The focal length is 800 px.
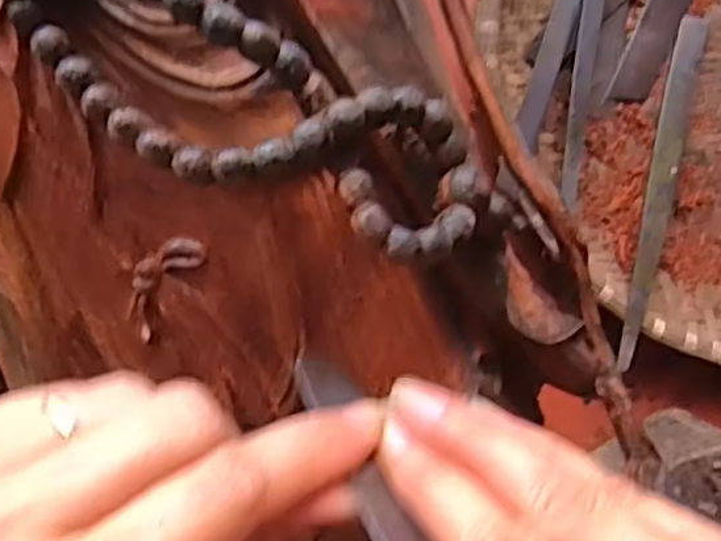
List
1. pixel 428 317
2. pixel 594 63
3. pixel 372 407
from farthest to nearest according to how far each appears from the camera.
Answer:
pixel 594 63
pixel 428 317
pixel 372 407

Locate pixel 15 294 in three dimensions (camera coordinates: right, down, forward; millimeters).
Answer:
(-90, 6, 219)

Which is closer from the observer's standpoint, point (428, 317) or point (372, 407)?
point (372, 407)

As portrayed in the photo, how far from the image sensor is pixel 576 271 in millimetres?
262

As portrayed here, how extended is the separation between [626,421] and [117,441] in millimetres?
179

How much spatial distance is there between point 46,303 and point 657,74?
13.54 inches

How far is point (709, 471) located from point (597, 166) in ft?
0.56

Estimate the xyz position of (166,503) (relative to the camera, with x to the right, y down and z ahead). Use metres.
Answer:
(-0.036, 0.044, 0.154)

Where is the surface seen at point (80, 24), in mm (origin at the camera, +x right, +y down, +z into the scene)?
(-66, -59, 197)

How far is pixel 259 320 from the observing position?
0.719 ft

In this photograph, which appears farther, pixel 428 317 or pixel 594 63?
pixel 594 63

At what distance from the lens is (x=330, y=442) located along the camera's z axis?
0.591 feet

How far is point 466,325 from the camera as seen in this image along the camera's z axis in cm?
23.3

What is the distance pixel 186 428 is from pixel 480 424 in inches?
2.59

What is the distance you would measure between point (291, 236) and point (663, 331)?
0.857ft

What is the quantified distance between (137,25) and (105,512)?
0.12m

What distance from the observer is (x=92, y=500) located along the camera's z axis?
151 millimetres

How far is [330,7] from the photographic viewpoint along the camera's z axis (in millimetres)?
203

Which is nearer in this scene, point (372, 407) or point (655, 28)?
point (372, 407)

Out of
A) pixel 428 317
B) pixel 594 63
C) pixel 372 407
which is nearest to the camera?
pixel 372 407

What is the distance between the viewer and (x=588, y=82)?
16.41 inches

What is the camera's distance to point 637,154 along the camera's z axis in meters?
0.43

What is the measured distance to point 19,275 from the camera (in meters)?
0.22
